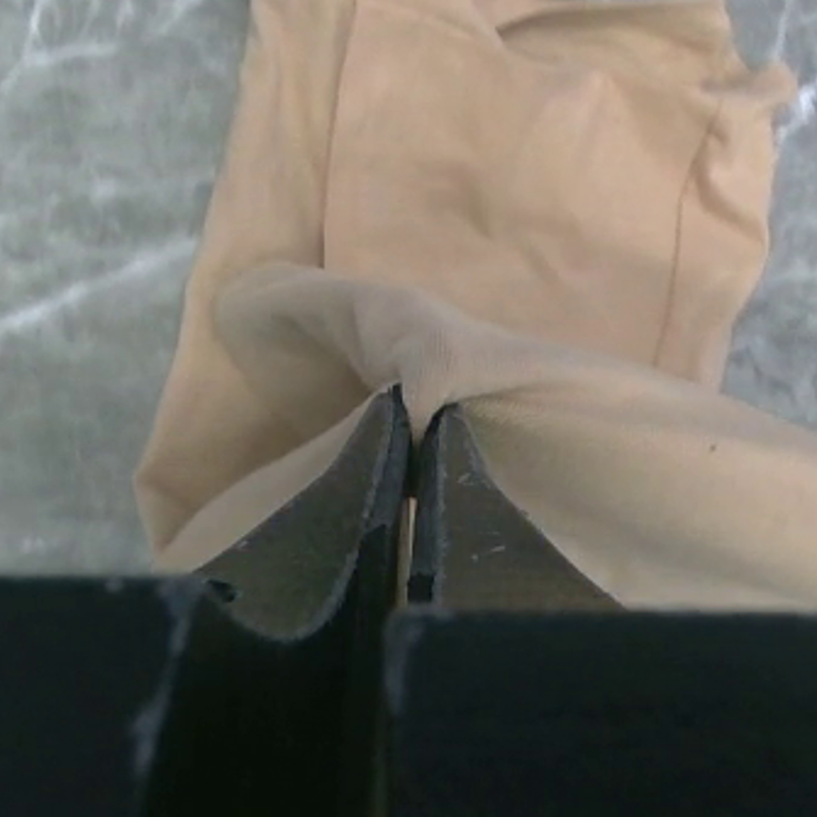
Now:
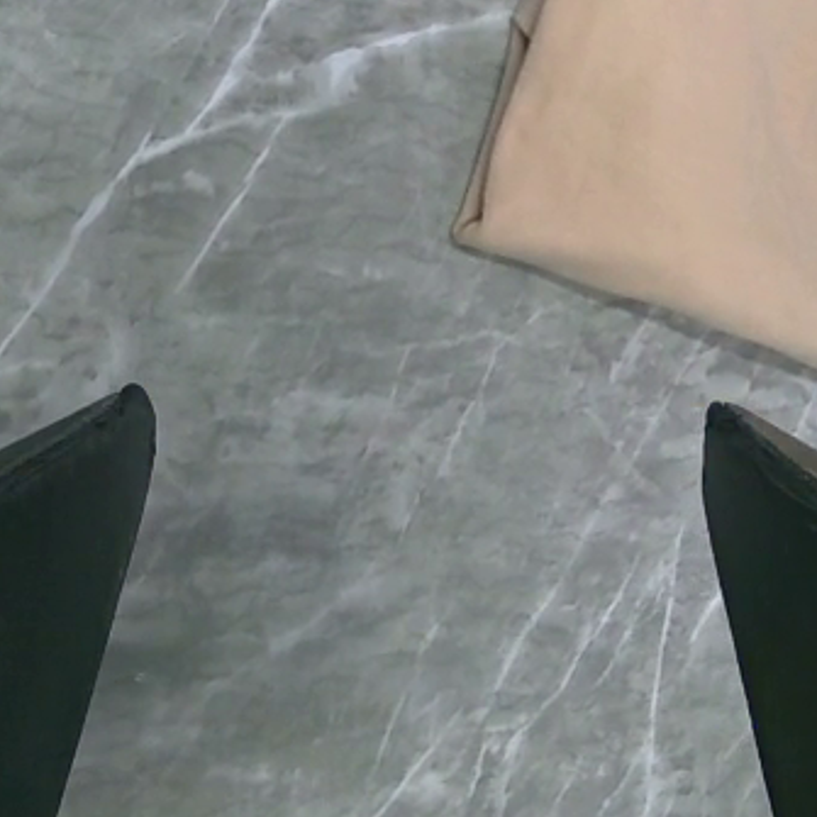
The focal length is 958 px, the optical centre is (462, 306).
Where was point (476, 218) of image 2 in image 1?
[147, 467]
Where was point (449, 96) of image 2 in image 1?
[102, 352]
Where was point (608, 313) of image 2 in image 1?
hidden
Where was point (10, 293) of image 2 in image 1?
out of view
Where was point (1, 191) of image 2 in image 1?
out of view
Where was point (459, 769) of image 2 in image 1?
out of view
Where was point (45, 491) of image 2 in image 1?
on the gripper
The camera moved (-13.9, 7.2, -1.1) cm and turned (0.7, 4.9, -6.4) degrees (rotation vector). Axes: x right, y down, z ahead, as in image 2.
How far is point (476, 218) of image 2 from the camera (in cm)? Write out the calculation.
Match in image 1: (147, 467)
Lens distortion: small
With the camera's turn undone = (147, 467) rotated by (-0.7, -4.9, 6.4) degrees = (35, 443)
Disparity in x = 35 - 476 = -441 px
Pixels from centre = 35 - 462 = -427 px
Depth = (focal length * move right - pixels from centre * move ahead) / disparity = (958 * (-13.9) - (-427) * (-1.1)) / (-441) = (-13316.2 - 469.7) / (-441) = -13785.9 / (-441) = 31.3 cm
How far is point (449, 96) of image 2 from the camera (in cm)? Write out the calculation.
Match in image 1: (102, 352)
Lens distortion: small
With the camera's turn undone = (102, 352) rotated by (-0.7, -4.9, 6.4) degrees = (1, 319)
Disparity in x = 1 - 449 = -448 px
Pixels from centre = 1 - 462 = -461 px
Depth = (focal length * move right - pixels from centre * move ahead) / disparity = (958 * (-13.9) - (-461) * (-1.1)) / (-448) = (-13316.2 - 507.1) / (-448) = -13823.3 / (-448) = 30.9 cm
